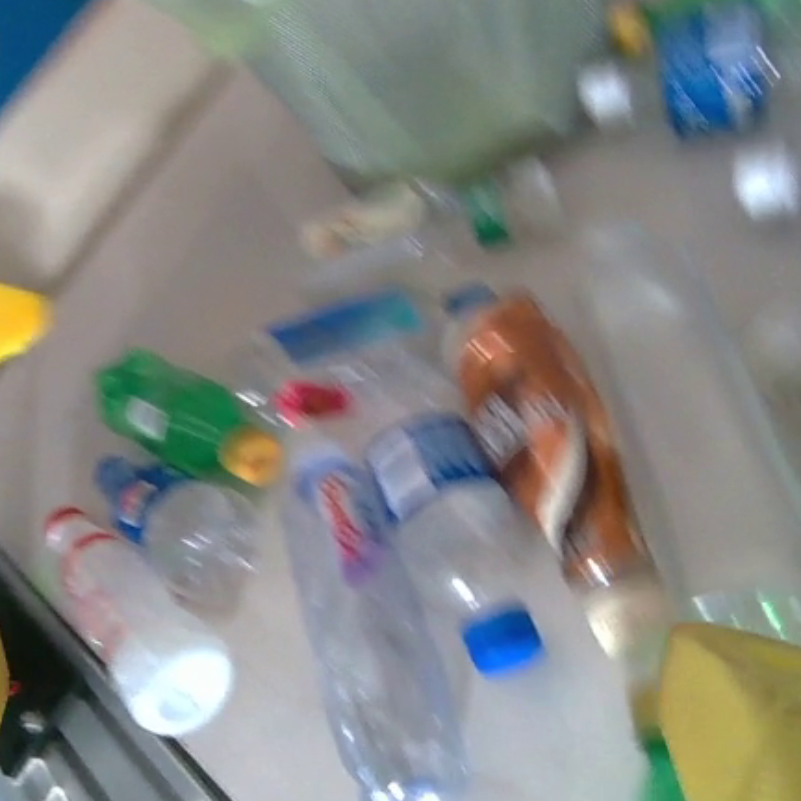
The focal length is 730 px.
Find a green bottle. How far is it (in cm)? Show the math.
Location: (182, 414)
Endpoints: (167, 463), (209, 380)
Span in pixels = √((209 - 167)² + (463 - 380)²) = 93 px
Actual span ≈ 5.8 cm
Distance = focal length · actual span / span in pixels = 730 · 5.8 / 93 = 45.5 cm
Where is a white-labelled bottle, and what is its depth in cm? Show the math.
Location: (169, 668)
Endpoints: (94, 651), (163, 586)
Span in pixels = √((163 - 94)² + (651 - 586)²) = 95 px
Actual span ≈ 4.8 cm
Distance = focal length · actual span / span in pixels = 730 · 4.8 / 95 = 36.9 cm
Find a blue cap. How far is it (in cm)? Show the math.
Location: (503, 640)
Endpoints: (472, 657), (535, 626)
Span in pixels = √((535 - 472)² + (657 - 626)²) = 70 px
Actual span ≈ 2.9 cm
Distance = focal length · actual span / span in pixels = 730 · 2.9 / 70 = 30.2 cm
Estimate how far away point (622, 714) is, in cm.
29.2
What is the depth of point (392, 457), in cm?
34.7
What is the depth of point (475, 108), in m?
0.42
